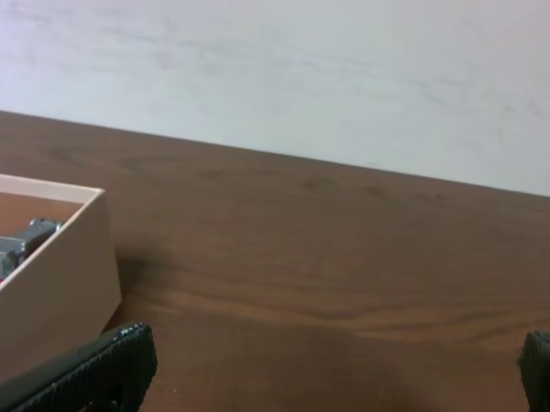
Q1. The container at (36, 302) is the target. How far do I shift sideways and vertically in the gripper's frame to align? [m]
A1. Left by 0.159 m, down by 0.057 m

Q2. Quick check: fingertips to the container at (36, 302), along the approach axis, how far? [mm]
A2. 95 mm

